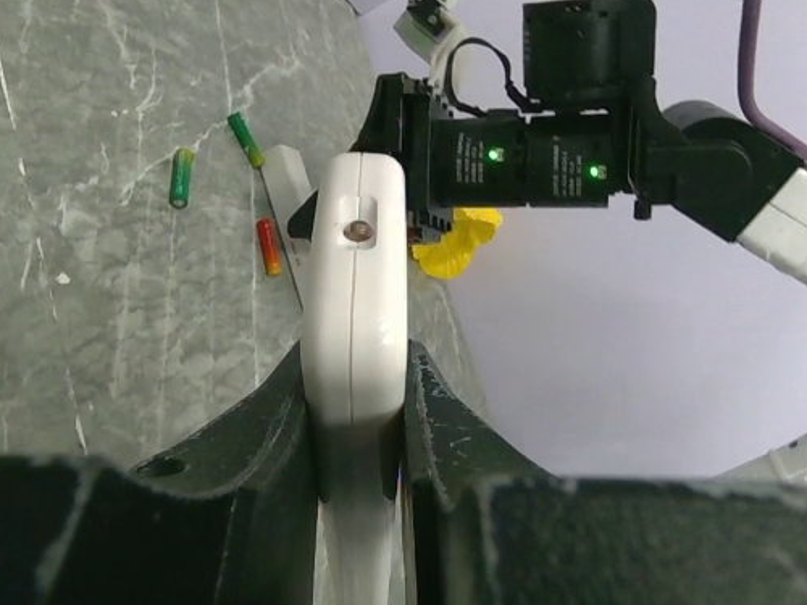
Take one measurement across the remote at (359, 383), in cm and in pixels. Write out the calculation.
Real span ≈ 1.6 cm
Endpoints: (304, 383), (404, 383)
Span in the image = 404 - 304 = 100 px
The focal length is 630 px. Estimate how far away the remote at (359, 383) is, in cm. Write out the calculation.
Depth = focal length · real span / span in the image = 630 · 1.6 / 100 = 10.1 cm
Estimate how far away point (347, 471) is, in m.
0.109
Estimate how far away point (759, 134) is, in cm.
32.5
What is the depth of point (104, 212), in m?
0.331
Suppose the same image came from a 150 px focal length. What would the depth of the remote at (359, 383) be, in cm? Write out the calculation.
Depth = focal length · real span / span in the image = 150 · 1.6 / 100 = 2.4 cm
